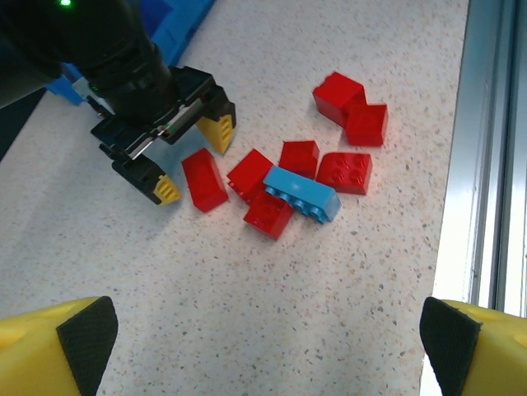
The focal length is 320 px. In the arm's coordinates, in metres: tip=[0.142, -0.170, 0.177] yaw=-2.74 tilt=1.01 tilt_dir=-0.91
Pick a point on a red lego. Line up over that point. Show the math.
Red lego: pixel (204, 179)
Going straight down, the gripper lands at: (356, 346)
Gap right in the picture: about -0.130 m
Gap up in the picture: about 0.156 m
Picture right, in the arm's axes = (cos(yaw), sin(yaw)) = (cos(-2.74), sin(-2.74)) = (-0.920, -0.391)
Picture up, in the arm's axes = (-sin(yaw), cos(yaw)) = (0.391, -0.920)
Move = gap right * picture right + gap up * picture up = -0.130 * (-0.920, -0.391) + 0.156 * (0.391, -0.920) = (0.181, -0.093) m
Goal = tip + move = (0.142, -0.170) + (0.181, -0.093) = (0.323, -0.263) m
Length of the move = sqrt(0.181^2 + (-0.093)^2) = 0.203 m
Lined up before moving (within 0.02 m)? 0.203 >= 0.02, so no
